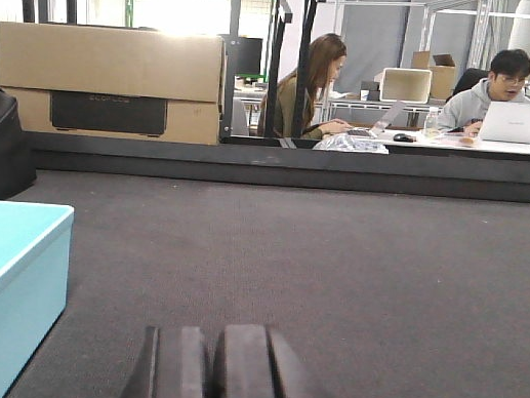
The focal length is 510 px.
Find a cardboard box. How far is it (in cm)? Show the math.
Position in the image: (104, 81)
Opposite edges: (104, 135), (112, 28)
Size in pixels = sqrt((112 - 104)^2 + (135 - 28)^2) = 107 px
Actual size: about 21.9 cm
Distance = focal length * actual size / size in pixels = 510 * 21.9 / 107 = 104.4 cm
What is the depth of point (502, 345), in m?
0.470
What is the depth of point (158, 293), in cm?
54.2
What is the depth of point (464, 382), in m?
0.411
